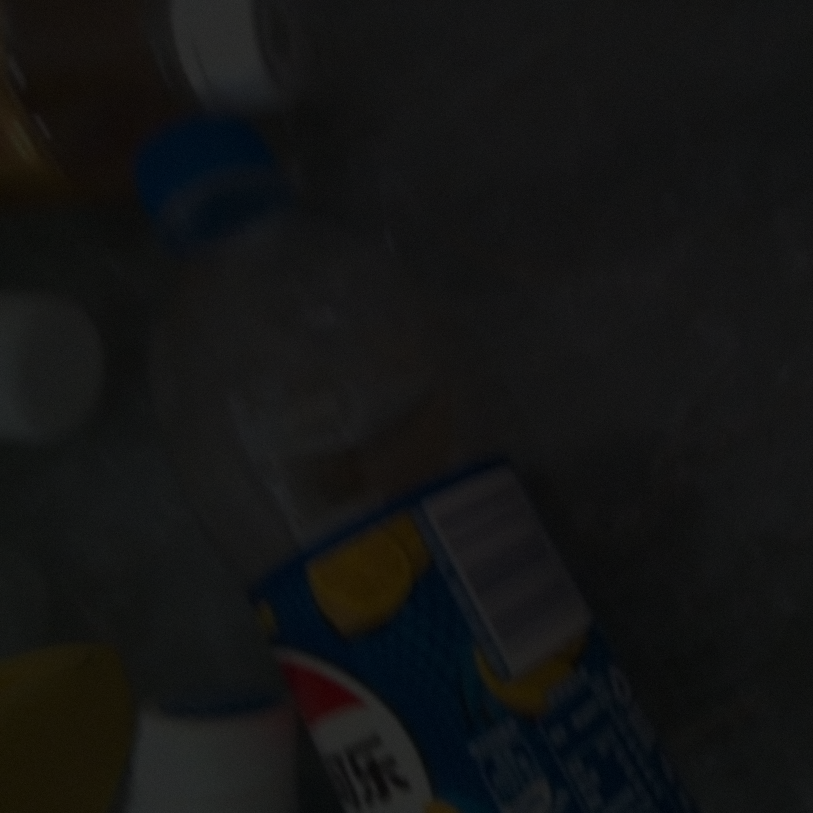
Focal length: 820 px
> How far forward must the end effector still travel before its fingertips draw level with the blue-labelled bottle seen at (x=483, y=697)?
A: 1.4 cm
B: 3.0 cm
B
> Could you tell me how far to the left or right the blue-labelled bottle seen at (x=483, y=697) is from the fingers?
Left by 0.8 cm
